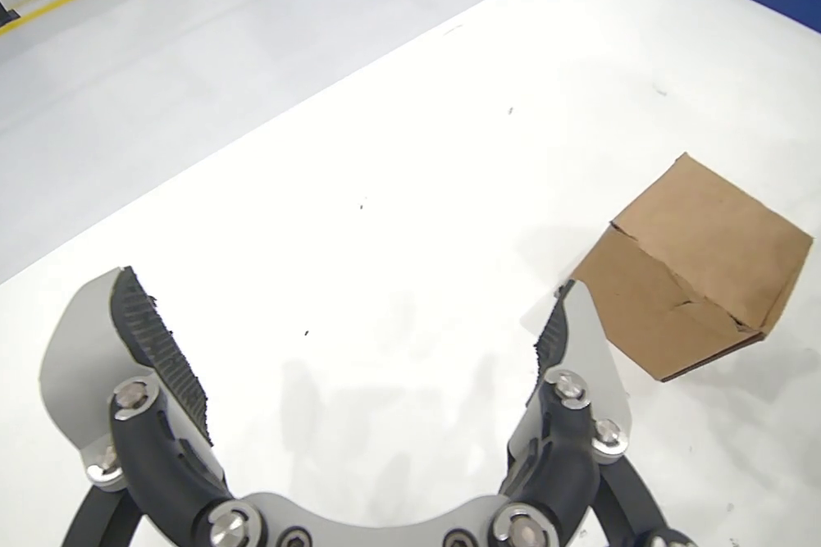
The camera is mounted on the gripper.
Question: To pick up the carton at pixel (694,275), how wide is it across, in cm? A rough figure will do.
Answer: 8 centimetres

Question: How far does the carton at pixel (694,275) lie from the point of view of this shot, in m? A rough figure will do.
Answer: 0.18 metres

